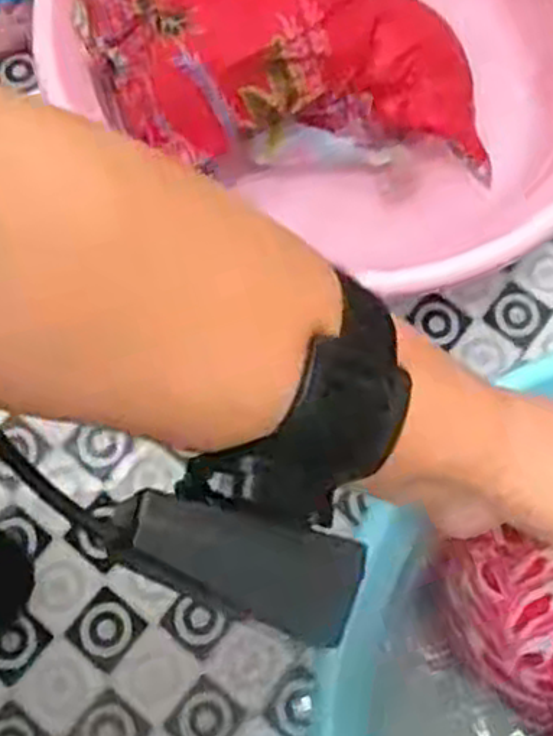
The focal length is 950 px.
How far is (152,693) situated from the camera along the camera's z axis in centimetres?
56.4

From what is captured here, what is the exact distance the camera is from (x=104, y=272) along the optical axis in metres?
0.228

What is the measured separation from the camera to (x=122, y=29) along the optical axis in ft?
1.647

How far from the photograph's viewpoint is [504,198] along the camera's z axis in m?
0.597

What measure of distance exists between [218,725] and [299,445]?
1.087 ft

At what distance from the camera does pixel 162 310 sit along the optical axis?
0.238 metres

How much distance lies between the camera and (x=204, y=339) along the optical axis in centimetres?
24.5

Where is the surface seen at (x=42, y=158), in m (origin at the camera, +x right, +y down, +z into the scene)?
(-0.051, -0.047, 0.209)

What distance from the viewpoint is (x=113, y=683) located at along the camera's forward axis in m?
0.567

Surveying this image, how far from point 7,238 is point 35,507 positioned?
398 millimetres

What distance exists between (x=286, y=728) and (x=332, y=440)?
1.077ft

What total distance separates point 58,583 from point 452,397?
1.186 ft

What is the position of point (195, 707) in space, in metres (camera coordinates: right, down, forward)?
(-0.042, 0.183, 0.561)

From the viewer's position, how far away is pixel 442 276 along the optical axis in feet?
1.632

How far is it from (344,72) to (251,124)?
63mm

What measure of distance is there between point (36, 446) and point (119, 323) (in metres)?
0.387

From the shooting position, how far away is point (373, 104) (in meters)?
0.558

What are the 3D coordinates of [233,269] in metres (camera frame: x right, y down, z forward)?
(-0.011, -0.026, 0.244)
